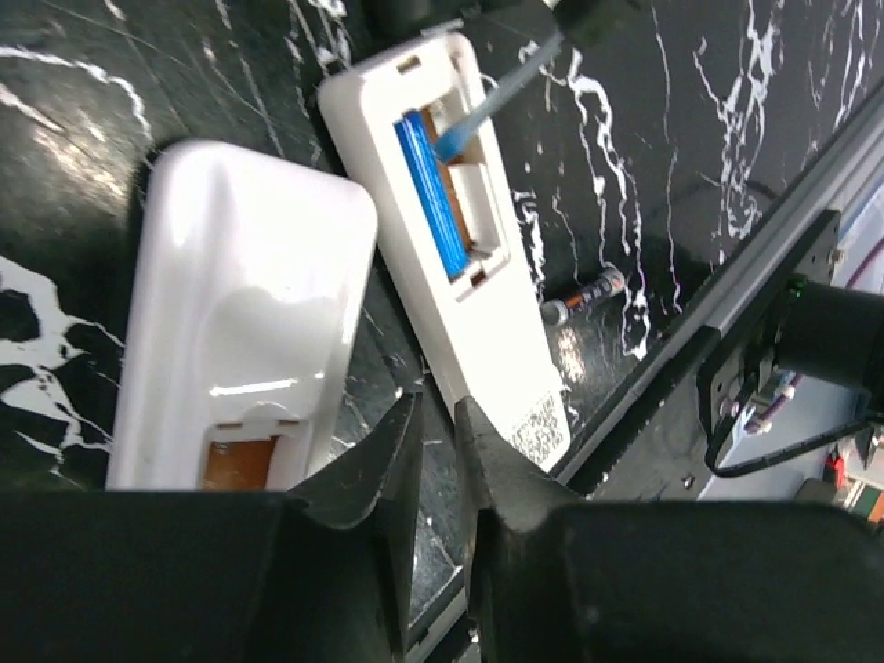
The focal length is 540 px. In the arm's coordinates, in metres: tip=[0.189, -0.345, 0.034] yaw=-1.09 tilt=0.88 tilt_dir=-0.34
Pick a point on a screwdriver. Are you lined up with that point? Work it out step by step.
Screwdriver: pixel (587, 21)
Going straight down, the gripper lands at: (387, 381)
Error right in the image ≈ 0.006 m
Error up in the image ≈ 0.091 m
Image right, in the arm's axes = (cos(yaw), sin(yaw)) = (cos(-1.09), sin(-1.09)) = (0.462, -0.887)
Image up, in the arm's axes = (-sin(yaw), cos(yaw)) = (0.887, 0.462)
Move = error right × image right + error up × image up = 0.006 × (0.462, -0.887) + 0.091 × (0.887, 0.462) = (0.083, 0.037) m
Goal = tip + move = (0.189, -0.345) + (0.083, 0.037) = (0.272, -0.308) m
Distance to move = √(0.083² + 0.037²) = 0.091 m
Lined up (within 0.02 m)? 0.091 ≥ 0.02, so no
